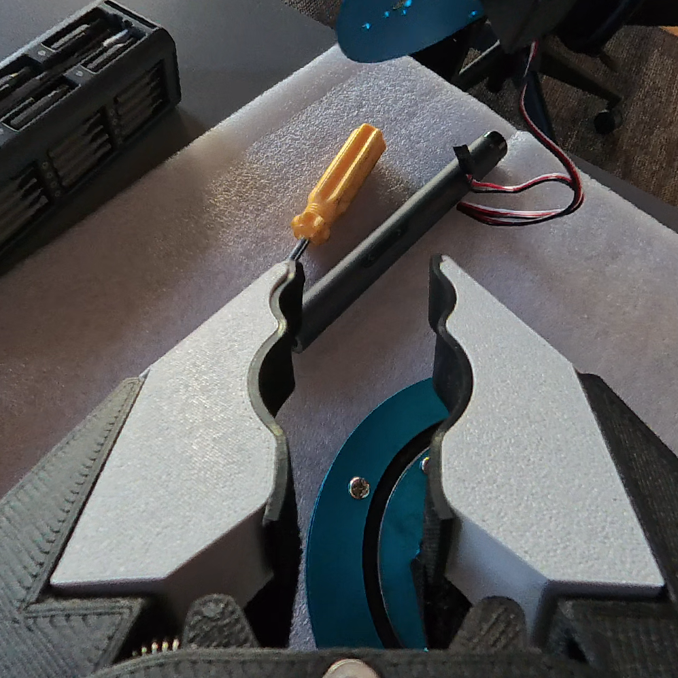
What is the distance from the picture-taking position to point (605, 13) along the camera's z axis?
0.859 metres

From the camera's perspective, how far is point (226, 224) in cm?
23.7

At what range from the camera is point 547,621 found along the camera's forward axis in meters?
0.064

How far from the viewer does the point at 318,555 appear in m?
0.157

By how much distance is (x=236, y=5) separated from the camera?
303mm

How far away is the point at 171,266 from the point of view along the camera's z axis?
0.736 feet

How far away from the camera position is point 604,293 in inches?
9.93

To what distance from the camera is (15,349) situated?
0.659 ft

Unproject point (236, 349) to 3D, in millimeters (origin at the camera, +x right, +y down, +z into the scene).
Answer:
(-18, 2, 102)

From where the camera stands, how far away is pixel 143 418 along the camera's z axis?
0.290 feet
